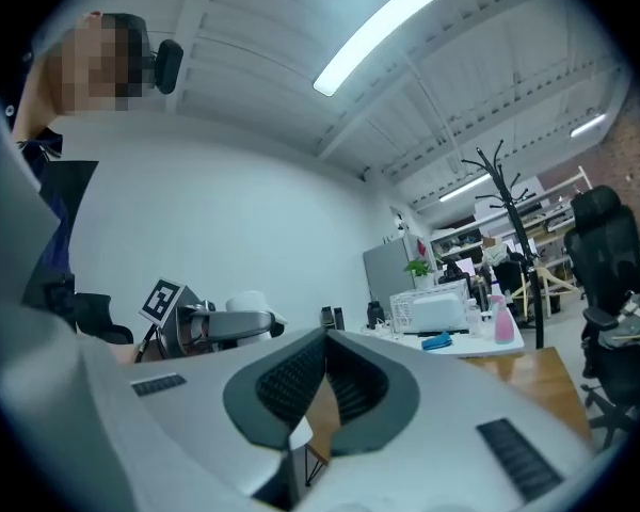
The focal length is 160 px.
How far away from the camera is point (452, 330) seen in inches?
25.68

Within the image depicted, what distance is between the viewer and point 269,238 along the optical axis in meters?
1.16

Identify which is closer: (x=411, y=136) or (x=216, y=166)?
(x=216, y=166)

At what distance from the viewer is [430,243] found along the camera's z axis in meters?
3.27

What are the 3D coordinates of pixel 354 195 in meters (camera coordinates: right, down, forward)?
(0.456, -0.792, 2.010)

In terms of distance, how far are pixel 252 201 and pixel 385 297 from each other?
146.4 centimetres

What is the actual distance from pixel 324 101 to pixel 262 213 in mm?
1312

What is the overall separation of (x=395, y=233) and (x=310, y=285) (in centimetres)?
136.2

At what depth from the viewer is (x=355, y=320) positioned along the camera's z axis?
1410mm

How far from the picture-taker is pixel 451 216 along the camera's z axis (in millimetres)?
3430

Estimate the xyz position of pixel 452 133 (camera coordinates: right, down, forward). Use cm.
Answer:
(187.8, -171.2, 152.3)

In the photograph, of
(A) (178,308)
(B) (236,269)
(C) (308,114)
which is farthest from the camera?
(C) (308,114)

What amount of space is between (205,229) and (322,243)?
0.94 meters

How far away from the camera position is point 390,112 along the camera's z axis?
134.6cm

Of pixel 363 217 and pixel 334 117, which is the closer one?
pixel 334 117

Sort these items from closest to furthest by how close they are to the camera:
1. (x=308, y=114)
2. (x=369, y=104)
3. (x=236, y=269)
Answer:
(x=236, y=269) → (x=369, y=104) → (x=308, y=114)

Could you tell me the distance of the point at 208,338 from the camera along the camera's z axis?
0.16 metres

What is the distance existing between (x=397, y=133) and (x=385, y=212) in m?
1.07

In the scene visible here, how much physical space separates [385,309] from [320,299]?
0.69 meters

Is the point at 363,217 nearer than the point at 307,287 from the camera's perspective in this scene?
No

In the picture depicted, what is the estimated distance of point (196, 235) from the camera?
0.86 m

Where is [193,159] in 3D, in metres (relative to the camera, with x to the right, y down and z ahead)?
(-0.976, -0.732, 0.935)

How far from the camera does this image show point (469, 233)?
2.75 m
